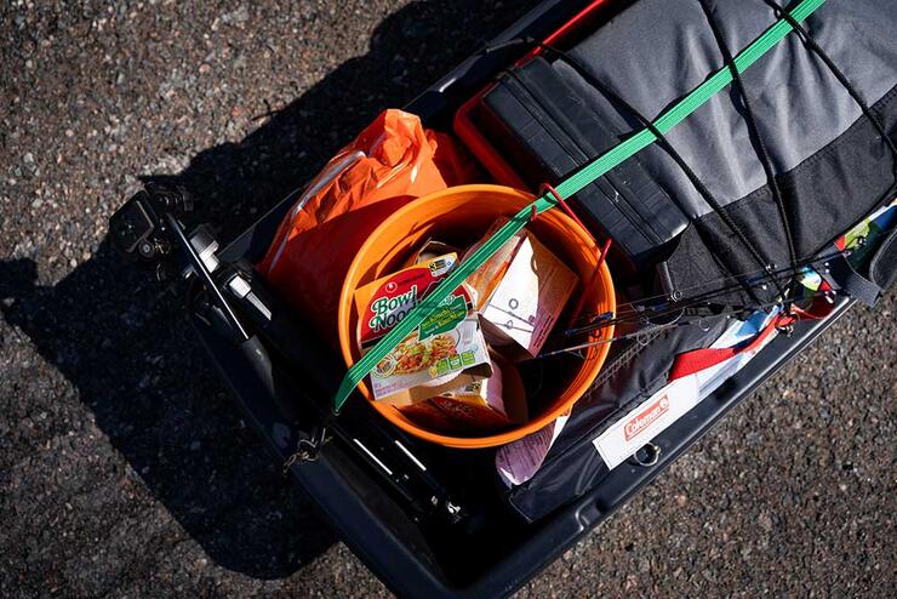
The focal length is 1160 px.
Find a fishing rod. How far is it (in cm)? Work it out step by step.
Pixel: (675, 326)
Endpoints: (535, 358), (830, 292)
Span in pixels = √((830 - 535)² + (358 - 292)²) = 302 px
Actual span ≈ 33.2 cm
Distance = focal length × actual span / span in pixels = 1160 × 33.2 / 302 = 127.5 cm
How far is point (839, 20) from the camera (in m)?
1.320
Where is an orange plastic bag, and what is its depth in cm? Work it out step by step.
Pixel: (356, 209)
Endpoints: (279, 294), (424, 131)
Span in pixels = √((424 - 279)² + (294 - 131)²) = 218 px
Actual span ≈ 25.4 cm
Distance = focal length × actual span / span in pixels = 1160 × 25.4 / 218 = 135.2 cm
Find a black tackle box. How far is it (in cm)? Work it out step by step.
Pixel: (570, 146)
Endpoints: (500, 78), (664, 247)
Span in pixels = √((664 - 500)² + (247 - 78)²) = 235 px
Actual span ≈ 26.8 cm
Distance = focal length × actual span / span in pixels = 1160 × 26.8 / 235 = 132.3 cm
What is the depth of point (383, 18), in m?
1.728
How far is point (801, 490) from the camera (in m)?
1.693
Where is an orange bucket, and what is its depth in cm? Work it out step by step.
Pixel: (463, 232)
Endpoints: (376, 229), (606, 355)
Span in pixels = √((606 - 376)² + (355 - 229)²) = 262 px
Actual span ≈ 29.6 cm
Distance = focal length × actual span / span in pixels = 1160 × 29.6 / 262 = 131.1 cm
